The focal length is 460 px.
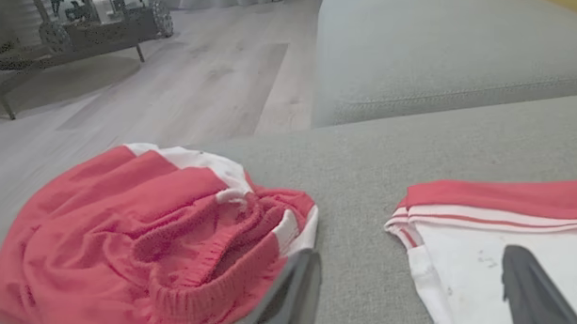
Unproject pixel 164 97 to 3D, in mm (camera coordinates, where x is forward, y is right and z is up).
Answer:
(1985, -458, 241)

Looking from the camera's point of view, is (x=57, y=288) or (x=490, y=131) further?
(x=490, y=131)

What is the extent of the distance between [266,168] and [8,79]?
2604 millimetres

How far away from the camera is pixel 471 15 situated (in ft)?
2.818

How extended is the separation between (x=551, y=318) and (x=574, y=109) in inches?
16.30

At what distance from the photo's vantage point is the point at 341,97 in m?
0.681

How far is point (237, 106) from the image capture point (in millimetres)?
1749

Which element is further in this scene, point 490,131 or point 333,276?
point 490,131

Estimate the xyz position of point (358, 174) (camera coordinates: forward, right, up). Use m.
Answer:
(0.367, 0.055, -0.009)

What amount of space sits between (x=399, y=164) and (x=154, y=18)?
2877 millimetres

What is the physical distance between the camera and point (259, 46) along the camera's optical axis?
2.525m

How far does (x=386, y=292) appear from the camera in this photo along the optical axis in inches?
9.64

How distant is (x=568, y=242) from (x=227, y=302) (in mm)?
189

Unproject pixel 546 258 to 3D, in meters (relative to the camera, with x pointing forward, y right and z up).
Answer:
(0.219, 0.136, -0.050)

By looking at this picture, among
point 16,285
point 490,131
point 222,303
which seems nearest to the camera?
point 222,303

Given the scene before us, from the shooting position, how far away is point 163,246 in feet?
0.979

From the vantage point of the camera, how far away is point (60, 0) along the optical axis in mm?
2874

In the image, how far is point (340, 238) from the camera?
0.297 meters

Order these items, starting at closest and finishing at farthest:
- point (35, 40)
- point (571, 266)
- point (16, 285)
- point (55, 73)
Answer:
1. point (571, 266)
2. point (16, 285)
3. point (55, 73)
4. point (35, 40)

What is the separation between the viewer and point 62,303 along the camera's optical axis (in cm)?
26.2

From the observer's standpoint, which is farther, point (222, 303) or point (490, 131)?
point (490, 131)

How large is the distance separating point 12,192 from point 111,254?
129.5 cm

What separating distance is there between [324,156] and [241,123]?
3.912ft
